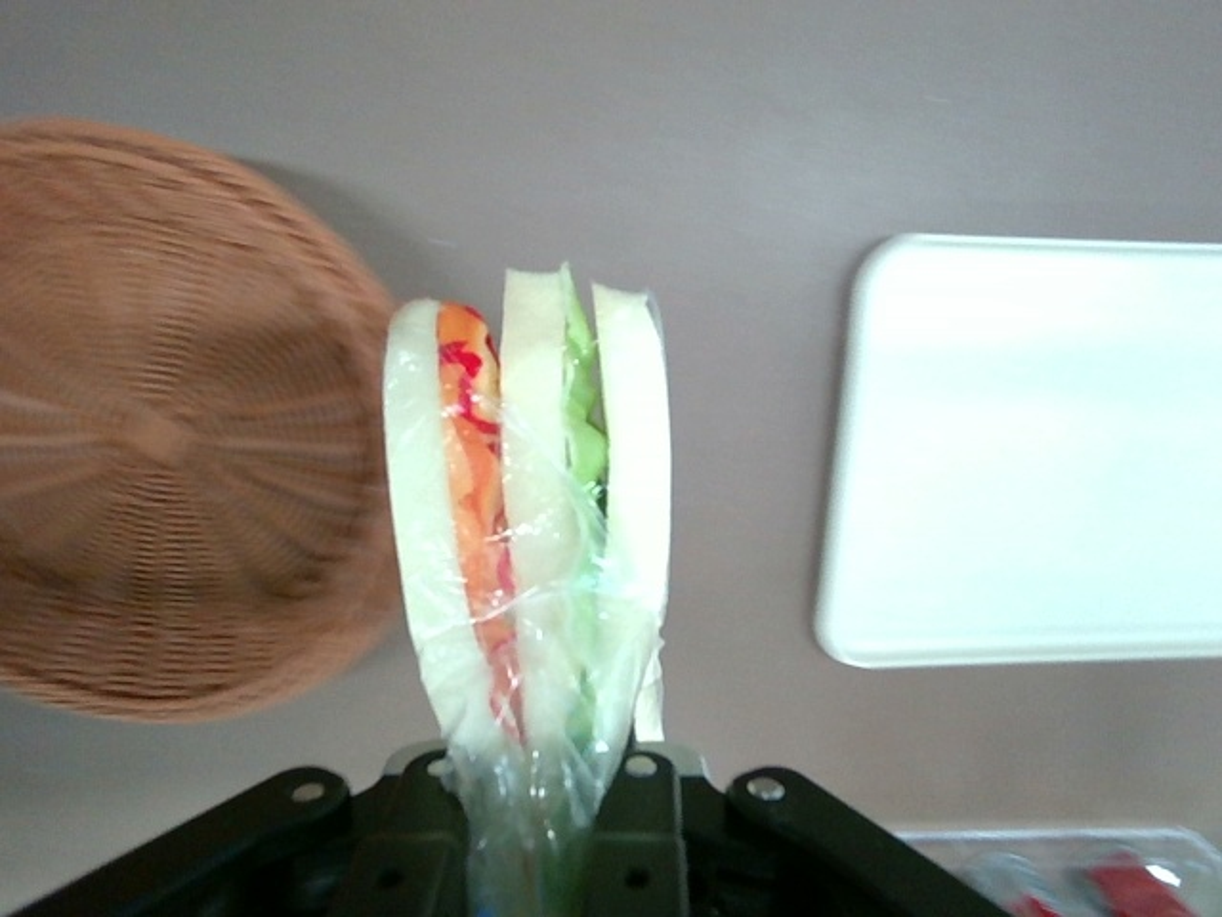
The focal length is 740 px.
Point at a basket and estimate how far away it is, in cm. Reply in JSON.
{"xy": [172, 421], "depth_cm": 38.5}
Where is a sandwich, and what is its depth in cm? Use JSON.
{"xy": [535, 516], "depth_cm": 11.6}
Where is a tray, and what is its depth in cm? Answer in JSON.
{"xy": [1032, 449], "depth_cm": 44.8}
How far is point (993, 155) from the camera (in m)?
0.40
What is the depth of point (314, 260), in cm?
32.6
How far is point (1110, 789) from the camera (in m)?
0.54
